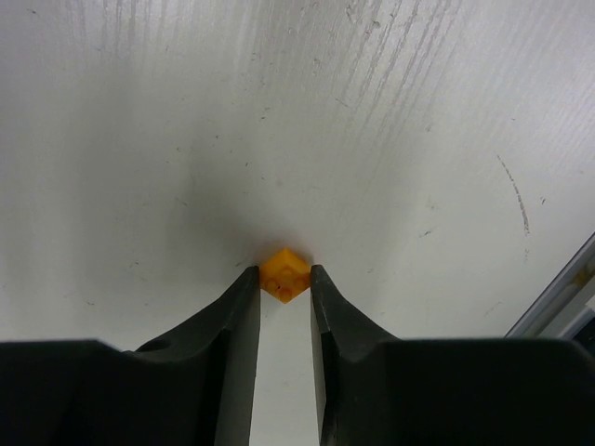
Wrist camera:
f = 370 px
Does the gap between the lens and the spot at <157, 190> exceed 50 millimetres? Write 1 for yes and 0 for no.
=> 1
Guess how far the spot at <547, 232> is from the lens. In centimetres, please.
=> 16
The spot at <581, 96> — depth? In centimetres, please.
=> 13
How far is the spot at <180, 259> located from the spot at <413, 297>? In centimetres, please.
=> 11
